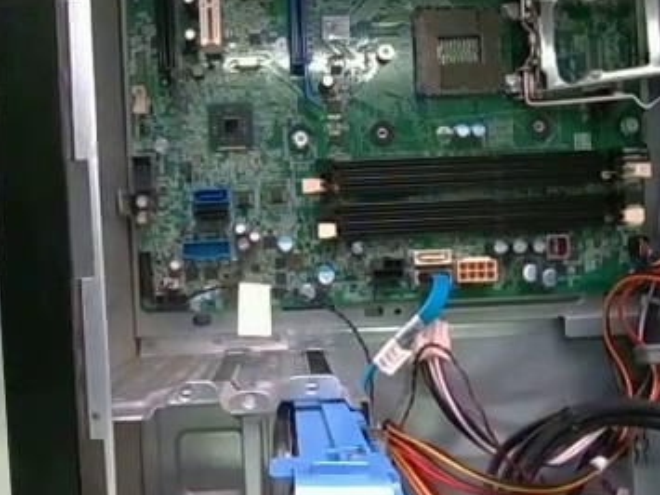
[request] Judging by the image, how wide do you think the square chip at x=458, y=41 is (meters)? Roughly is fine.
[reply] Just about 0.04 meters.
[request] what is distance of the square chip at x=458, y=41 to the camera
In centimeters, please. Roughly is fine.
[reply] Maybe 35 centimeters.
